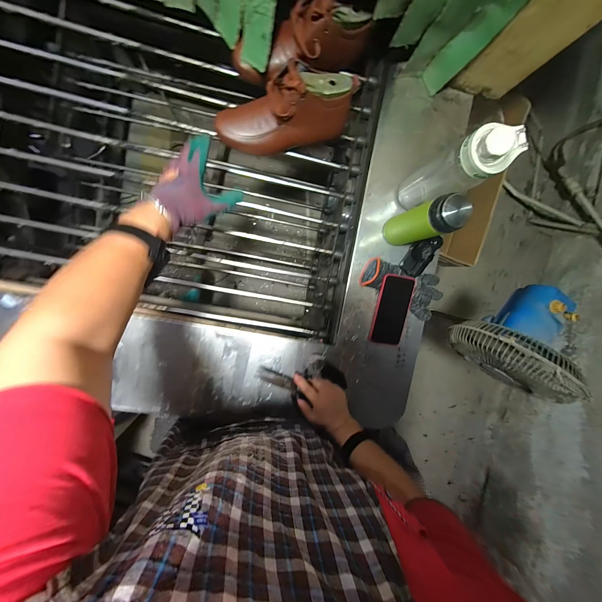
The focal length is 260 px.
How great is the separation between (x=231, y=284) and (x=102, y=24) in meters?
0.883

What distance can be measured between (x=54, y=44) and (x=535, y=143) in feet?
6.166

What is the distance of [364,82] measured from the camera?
22.69 inches

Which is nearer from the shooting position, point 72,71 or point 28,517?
point 28,517

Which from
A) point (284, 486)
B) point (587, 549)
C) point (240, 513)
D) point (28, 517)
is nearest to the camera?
point (28, 517)

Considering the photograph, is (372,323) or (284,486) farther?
(372,323)

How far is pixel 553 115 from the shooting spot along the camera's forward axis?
119.5 cm

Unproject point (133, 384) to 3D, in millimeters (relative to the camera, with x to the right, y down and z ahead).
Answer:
(-348, 175, 534)

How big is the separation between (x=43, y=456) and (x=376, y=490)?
32.9cm

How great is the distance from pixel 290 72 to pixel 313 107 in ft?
0.217

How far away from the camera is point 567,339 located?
1.165 m

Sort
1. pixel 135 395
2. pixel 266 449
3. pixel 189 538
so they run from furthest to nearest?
1. pixel 135 395
2. pixel 266 449
3. pixel 189 538

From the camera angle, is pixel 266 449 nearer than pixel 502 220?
Yes

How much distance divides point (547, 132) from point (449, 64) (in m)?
1.192

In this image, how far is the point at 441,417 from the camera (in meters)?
1.534

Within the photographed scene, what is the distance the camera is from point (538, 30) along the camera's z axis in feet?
1.362

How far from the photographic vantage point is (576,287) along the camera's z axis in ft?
3.652

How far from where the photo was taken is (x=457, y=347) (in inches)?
25.38

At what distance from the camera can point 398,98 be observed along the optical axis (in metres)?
0.551

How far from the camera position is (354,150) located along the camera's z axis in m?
0.591

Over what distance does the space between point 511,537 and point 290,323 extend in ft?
5.263

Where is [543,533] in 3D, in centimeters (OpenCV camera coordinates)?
(110.7, 106.0, 116.7)

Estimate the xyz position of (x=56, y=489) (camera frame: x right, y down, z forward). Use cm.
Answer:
(-15.3, 11.9, 16.1)
